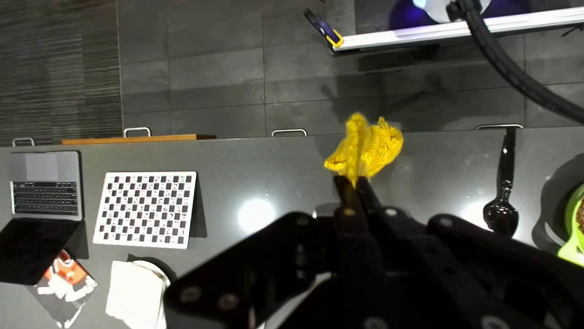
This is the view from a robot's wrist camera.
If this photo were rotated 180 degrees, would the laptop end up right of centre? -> Yes
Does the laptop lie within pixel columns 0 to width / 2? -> Yes
